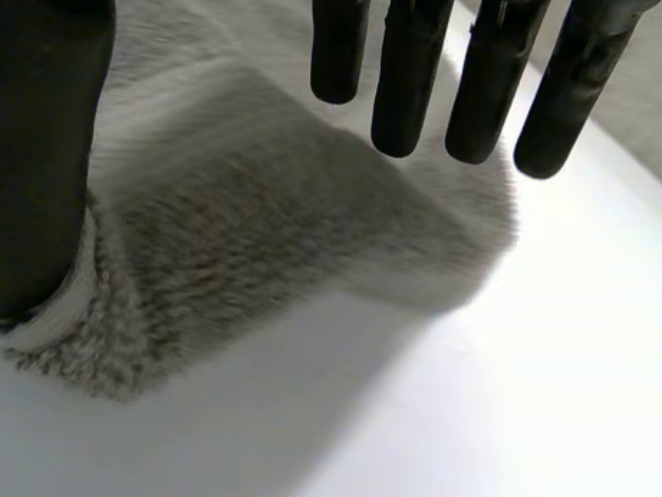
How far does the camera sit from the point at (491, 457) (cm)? ~16.3 cm
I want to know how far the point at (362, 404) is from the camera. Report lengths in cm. ~14.9 cm
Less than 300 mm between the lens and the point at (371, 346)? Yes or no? yes
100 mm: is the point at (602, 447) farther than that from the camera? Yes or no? yes
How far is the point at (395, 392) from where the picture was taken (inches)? ~6.2 in
